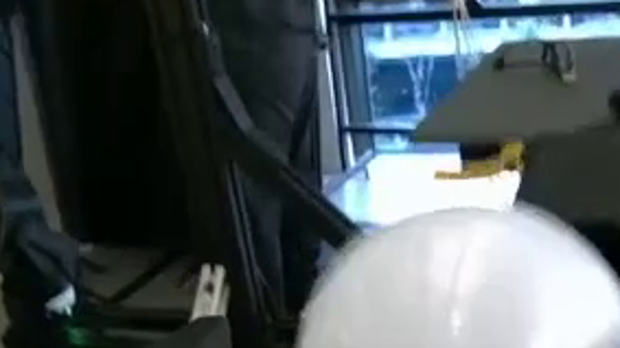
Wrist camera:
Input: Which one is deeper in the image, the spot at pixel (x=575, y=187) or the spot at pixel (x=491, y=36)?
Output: the spot at pixel (x=491, y=36)
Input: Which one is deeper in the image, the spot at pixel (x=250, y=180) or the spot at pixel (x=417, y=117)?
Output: the spot at pixel (x=417, y=117)
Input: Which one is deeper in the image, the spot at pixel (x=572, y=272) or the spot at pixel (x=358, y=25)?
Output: the spot at pixel (x=358, y=25)
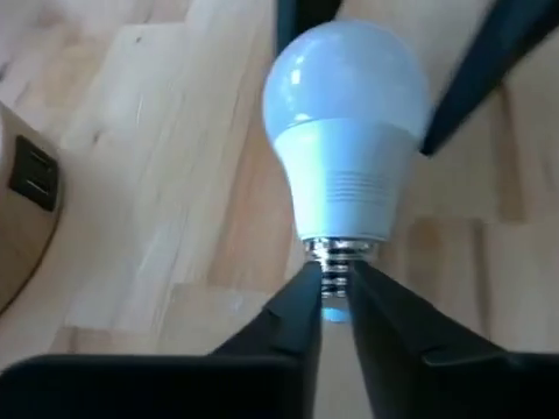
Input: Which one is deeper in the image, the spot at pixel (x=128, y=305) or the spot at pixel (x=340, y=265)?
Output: the spot at pixel (x=128, y=305)
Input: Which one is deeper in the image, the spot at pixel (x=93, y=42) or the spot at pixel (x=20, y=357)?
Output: the spot at pixel (x=93, y=42)
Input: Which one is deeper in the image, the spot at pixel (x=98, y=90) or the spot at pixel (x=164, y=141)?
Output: the spot at pixel (x=98, y=90)
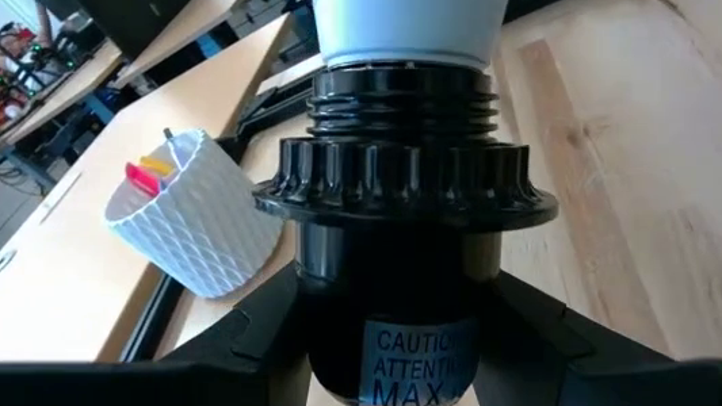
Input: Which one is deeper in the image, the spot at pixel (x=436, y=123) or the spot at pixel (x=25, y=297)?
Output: the spot at pixel (x=25, y=297)
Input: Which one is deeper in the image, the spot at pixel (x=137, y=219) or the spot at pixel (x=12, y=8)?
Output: the spot at pixel (x=12, y=8)
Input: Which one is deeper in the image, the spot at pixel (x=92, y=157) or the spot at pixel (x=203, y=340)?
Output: the spot at pixel (x=92, y=157)
